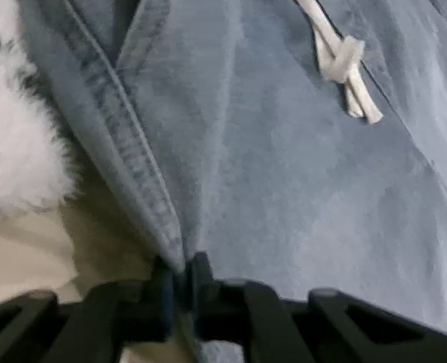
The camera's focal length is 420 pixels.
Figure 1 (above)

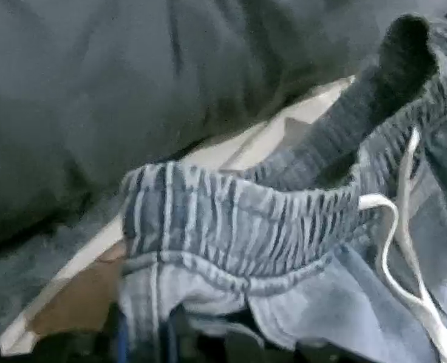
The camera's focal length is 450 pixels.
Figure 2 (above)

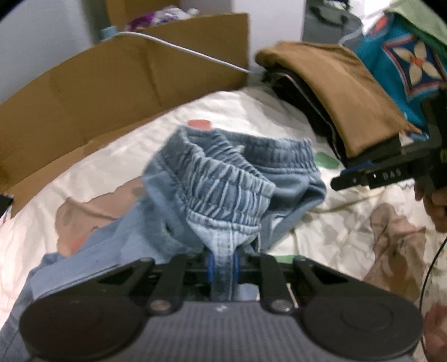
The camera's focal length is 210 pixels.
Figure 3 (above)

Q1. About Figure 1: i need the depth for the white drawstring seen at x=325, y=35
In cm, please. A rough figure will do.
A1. 29

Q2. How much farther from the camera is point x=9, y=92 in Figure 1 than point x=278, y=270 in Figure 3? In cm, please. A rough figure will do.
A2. 6

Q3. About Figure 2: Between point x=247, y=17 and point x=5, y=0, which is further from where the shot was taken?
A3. point x=247, y=17

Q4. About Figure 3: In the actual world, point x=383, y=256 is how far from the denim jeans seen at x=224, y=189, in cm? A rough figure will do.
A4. 26

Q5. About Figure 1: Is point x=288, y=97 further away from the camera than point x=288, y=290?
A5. yes

